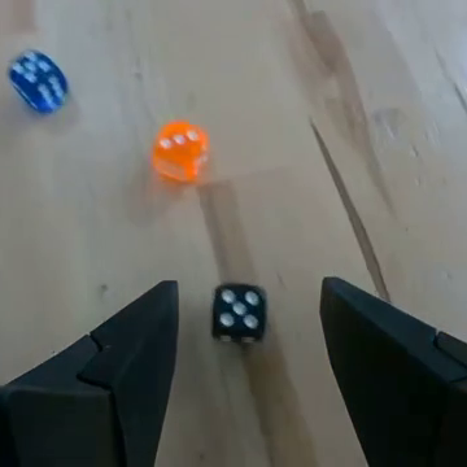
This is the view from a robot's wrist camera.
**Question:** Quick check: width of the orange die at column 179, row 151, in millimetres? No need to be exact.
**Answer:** 17

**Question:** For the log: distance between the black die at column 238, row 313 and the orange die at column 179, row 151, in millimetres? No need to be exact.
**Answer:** 52

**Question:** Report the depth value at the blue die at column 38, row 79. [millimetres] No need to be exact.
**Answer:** 137

